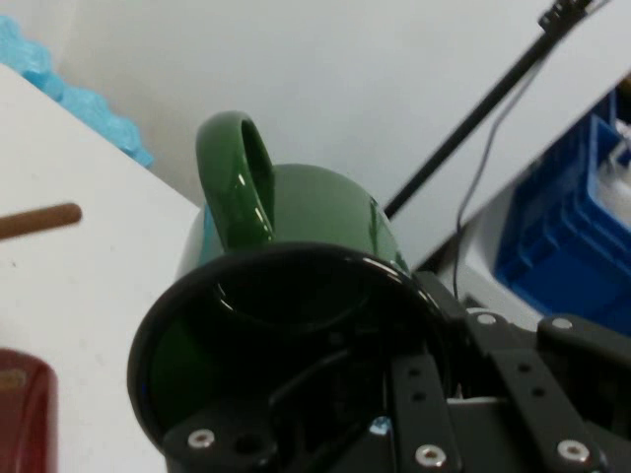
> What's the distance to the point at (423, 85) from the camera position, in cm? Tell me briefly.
From the viewpoint of this photo, the point at (423, 85) is 90.5 cm away.
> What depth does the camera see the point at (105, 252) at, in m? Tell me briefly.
The estimated depth of the point at (105, 252) from the camera is 0.593 m.
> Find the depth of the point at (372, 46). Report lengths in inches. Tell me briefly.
The range from the camera to the point at (372, 46) is 34.9 in.
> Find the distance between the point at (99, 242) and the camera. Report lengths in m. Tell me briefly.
The camera sees the point at (99, 242) at a depth of 0.596 m.
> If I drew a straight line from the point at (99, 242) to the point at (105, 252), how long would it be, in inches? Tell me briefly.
The point at (105, 252) lies at a distance from the point at (99, 242) of about 0.5 in.
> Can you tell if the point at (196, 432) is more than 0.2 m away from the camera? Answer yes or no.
No.
